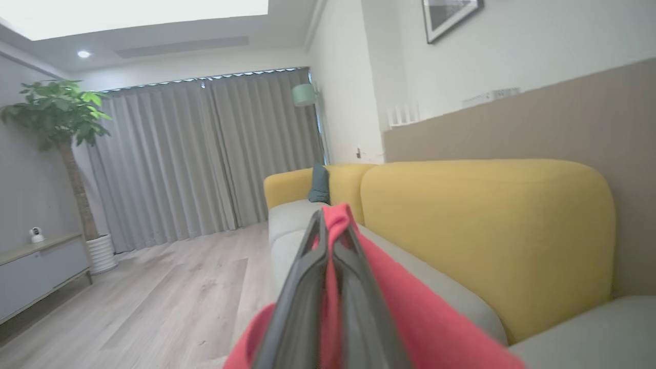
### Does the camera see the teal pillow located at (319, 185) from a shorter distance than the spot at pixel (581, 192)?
nope

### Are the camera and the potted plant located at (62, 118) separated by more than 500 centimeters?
nope

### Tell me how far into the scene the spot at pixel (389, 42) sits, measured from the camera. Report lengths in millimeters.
Its depth is about 1786 millimeters.

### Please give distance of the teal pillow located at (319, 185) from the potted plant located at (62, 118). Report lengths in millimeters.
Close to 2539 millimeters.

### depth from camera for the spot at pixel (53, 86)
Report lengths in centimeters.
Around 222.8 centimeters.

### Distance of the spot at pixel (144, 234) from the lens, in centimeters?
That's 326.9 centimeters.

